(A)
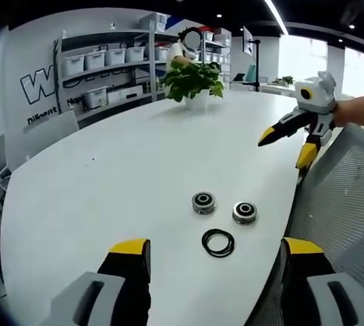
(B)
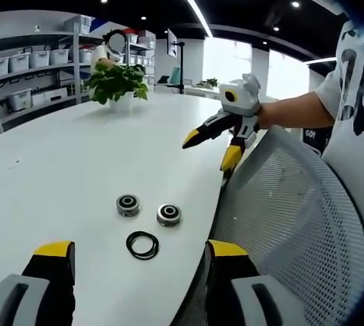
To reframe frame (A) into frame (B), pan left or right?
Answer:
Right
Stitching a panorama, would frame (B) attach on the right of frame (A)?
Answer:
Yes
